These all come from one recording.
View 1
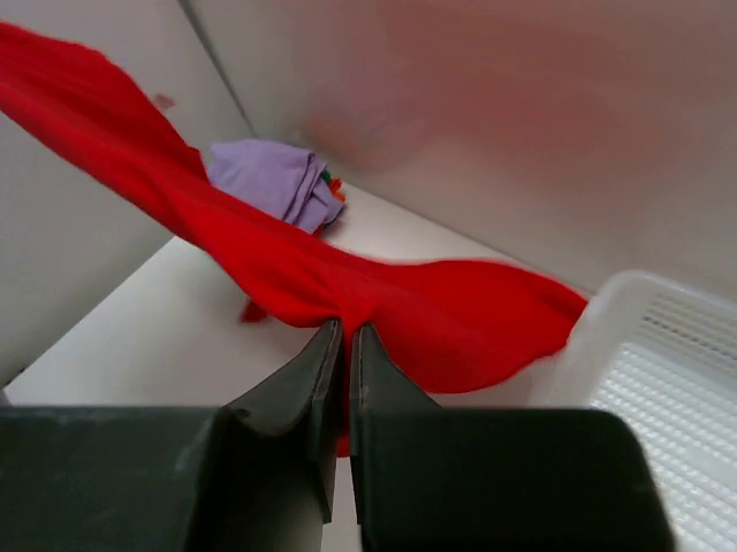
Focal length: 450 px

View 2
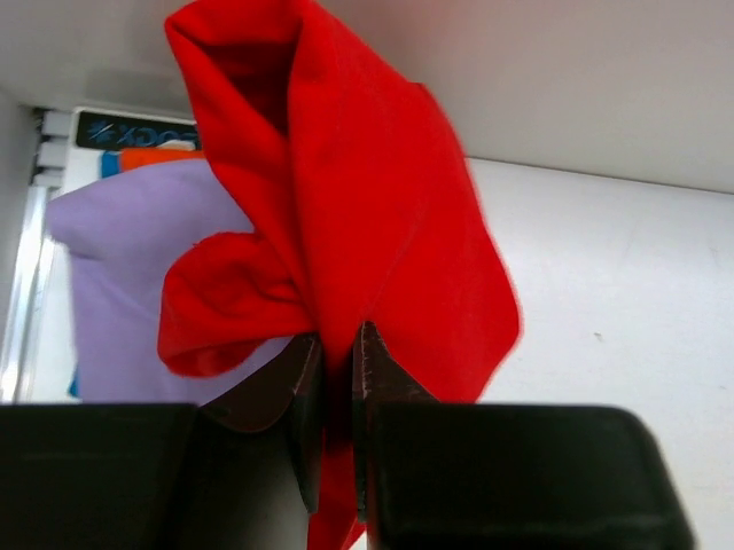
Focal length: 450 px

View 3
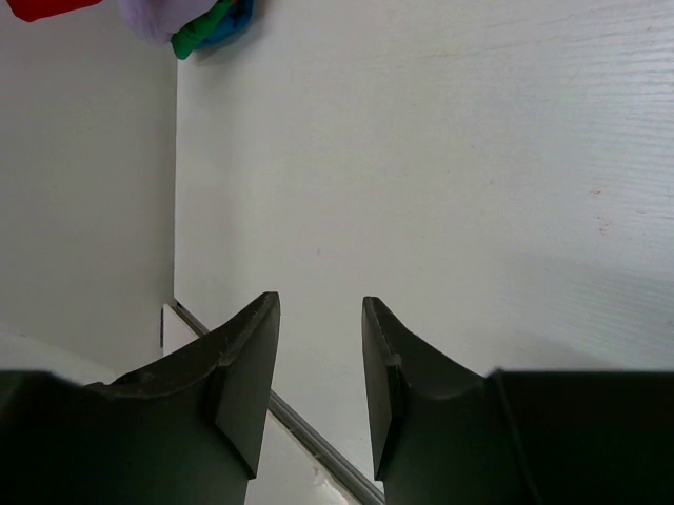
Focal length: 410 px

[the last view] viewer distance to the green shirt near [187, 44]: 574 mm
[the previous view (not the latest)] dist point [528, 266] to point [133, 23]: 378 mm
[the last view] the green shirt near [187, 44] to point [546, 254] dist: 554 mm
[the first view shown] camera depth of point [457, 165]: 619 mm
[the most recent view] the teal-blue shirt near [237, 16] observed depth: 507 mm
